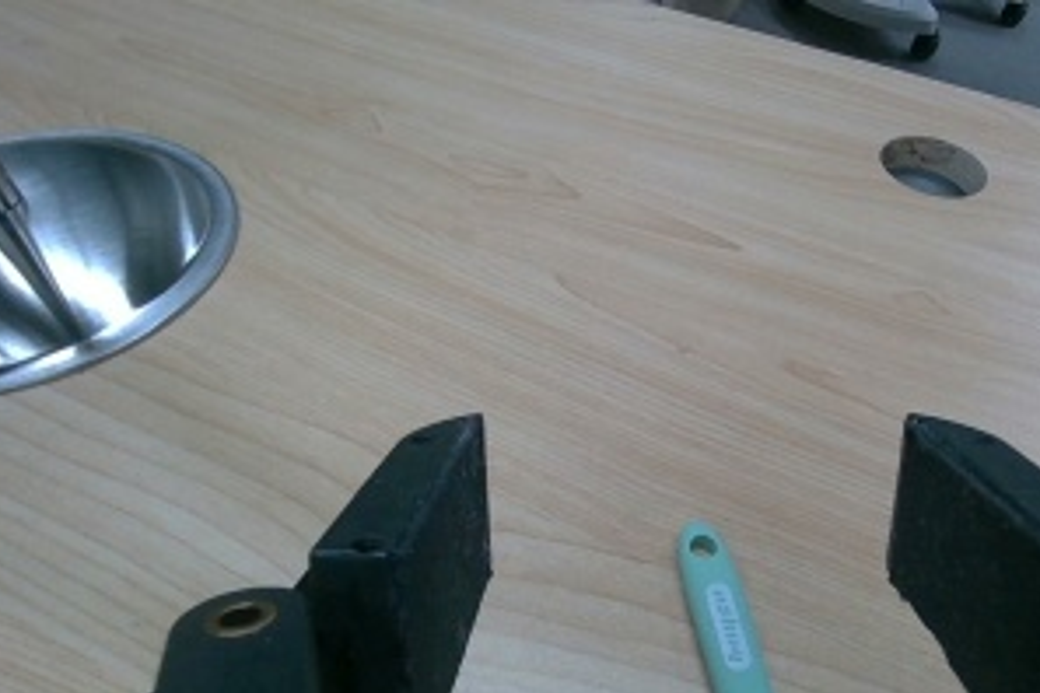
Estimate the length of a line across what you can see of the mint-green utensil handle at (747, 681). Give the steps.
Real size ≈ 1.5 cm
Endpoints: (711, 692), (768, 676)
Size in the image = √((768 - 711)² + (692 - 676)²) = 59 px
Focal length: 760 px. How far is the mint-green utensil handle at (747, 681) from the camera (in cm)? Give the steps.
Depth = focal length · real size / size in the image = 760 · 1.5 / 59 = 19.3 cm
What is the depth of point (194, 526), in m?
0.212
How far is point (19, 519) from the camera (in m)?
0.210
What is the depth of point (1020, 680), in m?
0.075
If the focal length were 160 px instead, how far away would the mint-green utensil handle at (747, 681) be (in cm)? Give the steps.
Depth = focal length · real size / size in the image = 160 · 1.5 / 59 = 4.1 cm
